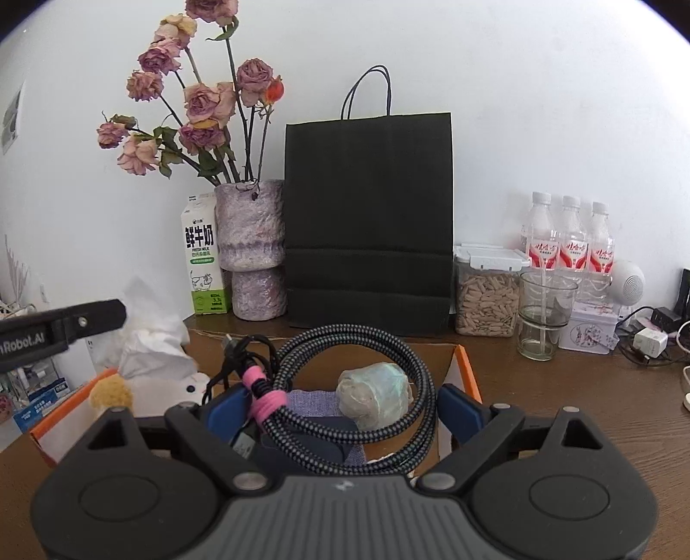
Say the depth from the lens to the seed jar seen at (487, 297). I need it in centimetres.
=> 43.6 centimetres
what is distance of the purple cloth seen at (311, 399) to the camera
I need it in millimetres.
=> 315 millimetres
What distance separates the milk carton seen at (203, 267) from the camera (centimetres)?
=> 56.2 centimetres
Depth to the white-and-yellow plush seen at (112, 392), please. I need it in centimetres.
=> 19.5 centimetres
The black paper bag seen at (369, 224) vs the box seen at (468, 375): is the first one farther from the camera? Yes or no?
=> yes
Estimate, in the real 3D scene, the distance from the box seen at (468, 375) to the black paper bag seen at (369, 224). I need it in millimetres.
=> 280 millimetres
